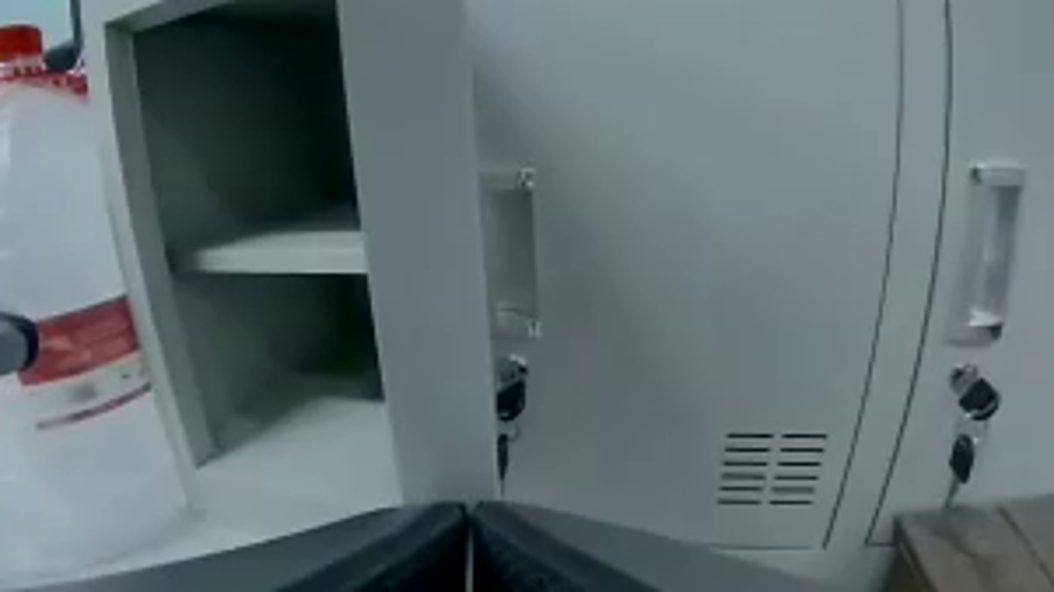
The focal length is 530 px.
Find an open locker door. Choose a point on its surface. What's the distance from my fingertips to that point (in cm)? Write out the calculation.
Where the fingertips would meet: pixel (447, 498), depth ≈ 10.7 cm
Open locker door: pixel (397, 40), depth ≈ 9.6 cm
Forward = object depth − fingertip depth = 9.6 − 10.7 = -1.1 cm
Right of the fingertips ≈ -0.9 cm
Down from the fingertips ≈ -9.3 cm
Total distance = √(forward² + right² + down²) = √((-1.1)² + (-0.9)² + (-9.3)²) = 9.4 cm
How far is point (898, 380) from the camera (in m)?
0.271
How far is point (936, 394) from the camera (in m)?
0.266
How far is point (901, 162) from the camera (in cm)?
24.5
